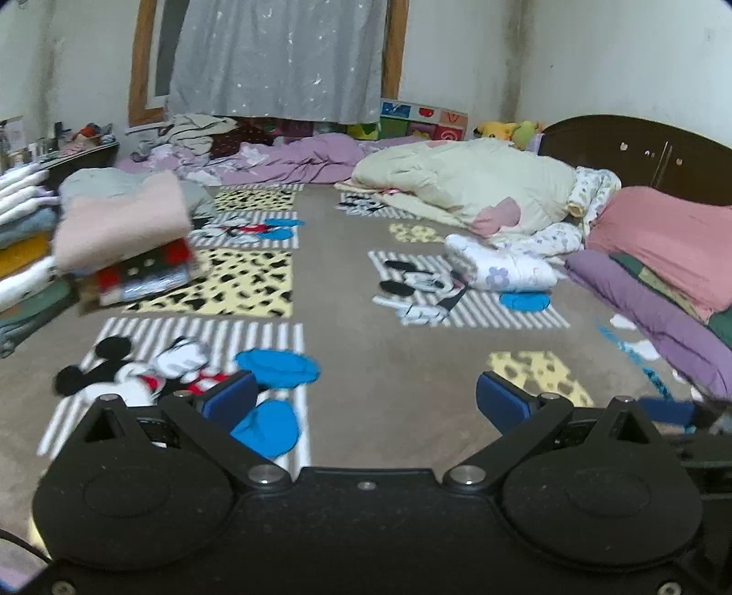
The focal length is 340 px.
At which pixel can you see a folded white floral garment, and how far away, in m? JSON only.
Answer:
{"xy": [503, 270], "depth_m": 0.652}

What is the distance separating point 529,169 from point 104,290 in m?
1.235

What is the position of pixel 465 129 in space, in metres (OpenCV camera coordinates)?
(0.564, -0.974, 1.776)

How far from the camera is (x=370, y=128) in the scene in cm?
170.0

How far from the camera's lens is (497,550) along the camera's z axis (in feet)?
0.131

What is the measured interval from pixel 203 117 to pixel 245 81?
0.285m

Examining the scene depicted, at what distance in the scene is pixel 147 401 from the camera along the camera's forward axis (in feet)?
1.101

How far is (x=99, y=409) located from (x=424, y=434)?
1.133 feet

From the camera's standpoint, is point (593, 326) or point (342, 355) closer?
point (342, 355)

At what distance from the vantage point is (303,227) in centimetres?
89.8

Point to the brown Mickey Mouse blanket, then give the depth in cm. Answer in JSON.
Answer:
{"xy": [389, 366], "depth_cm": 45.8}

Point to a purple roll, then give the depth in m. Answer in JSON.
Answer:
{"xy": [641, 311], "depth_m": 0.608}

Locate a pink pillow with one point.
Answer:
(664, 243)

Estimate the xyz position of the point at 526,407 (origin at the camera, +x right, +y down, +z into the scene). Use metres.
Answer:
(0.050, 0.035, 0.096)

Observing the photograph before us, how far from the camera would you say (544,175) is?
1.020 meters

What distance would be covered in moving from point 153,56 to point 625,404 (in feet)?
7.325

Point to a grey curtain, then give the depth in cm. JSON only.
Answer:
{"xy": [275, 60], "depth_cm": 138.7}

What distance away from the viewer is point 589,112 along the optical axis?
3.777 ft

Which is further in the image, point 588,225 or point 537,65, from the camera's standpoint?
point 537,65

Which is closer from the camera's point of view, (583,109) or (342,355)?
(342,355)

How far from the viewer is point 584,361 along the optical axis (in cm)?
49.6

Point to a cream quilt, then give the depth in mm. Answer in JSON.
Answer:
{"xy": [467, 183], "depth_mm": 1011}

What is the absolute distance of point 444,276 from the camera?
71.3cm
